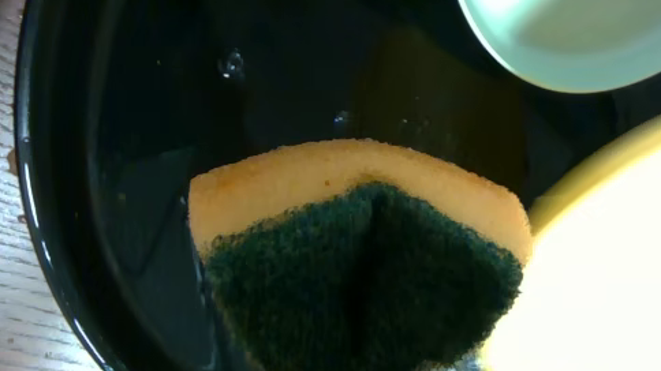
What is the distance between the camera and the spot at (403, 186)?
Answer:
7.4 cm
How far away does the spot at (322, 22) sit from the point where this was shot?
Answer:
17.1 cm
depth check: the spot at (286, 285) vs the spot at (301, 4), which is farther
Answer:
the spot at (301, 4)
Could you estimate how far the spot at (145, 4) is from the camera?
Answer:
15.0 cm
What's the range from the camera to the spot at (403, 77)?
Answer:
18.9 cm
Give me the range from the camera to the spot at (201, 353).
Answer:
20.8 cm
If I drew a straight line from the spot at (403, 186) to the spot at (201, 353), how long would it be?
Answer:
17.3 cm
